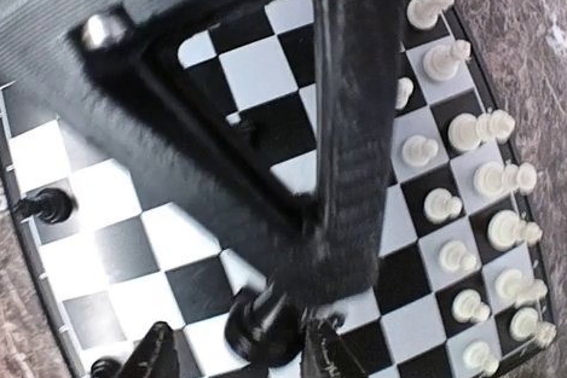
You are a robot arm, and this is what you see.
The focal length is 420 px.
In the photo, does the black pawn located at <51, 204> appear to the left of the hand? Write 1 for yes and 0 for no.

1

Would the hand remain short of the black pawn located at <51, 204> following a 200 mm forward move along its axis? Write 1 for yes and 0 for no.

0

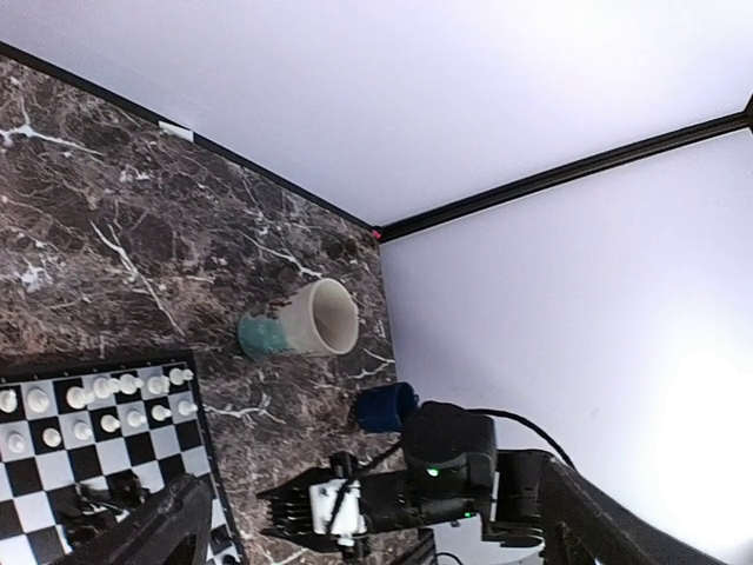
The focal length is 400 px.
In the photo, does the board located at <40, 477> appear to the left of the hand? Write 1 for yes and 0 for no.

1

Would the hand remain short of the board following a 70 mm forward move along its axis? Write 1 for yes and 0 for no.

1

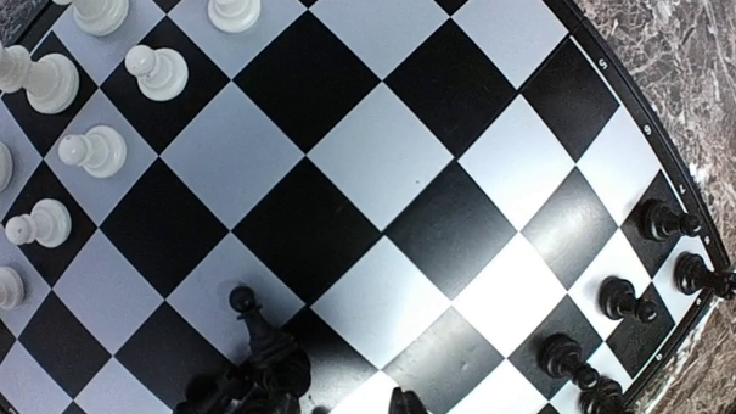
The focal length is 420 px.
In the photo, does the small black pawn located at <561, 361> appear to the left of the hand? Write 1 for yes and 0 for no.

0

Would the hand remain short of the board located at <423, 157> following a 97 mm forward move along its axis? Write 1 for yes and 0 for no.

0

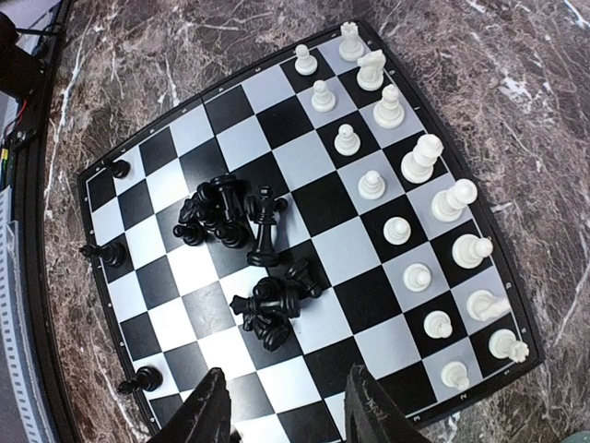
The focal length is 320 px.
In the photo, does the board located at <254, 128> appear to the left of the hand? Write 1 for yes and 0 for no.

1

Would the hand remain short of the black pawn located at <146, 378> following a 50 mm forward move along its axis? Write 1 for yes and 0 for no.

1

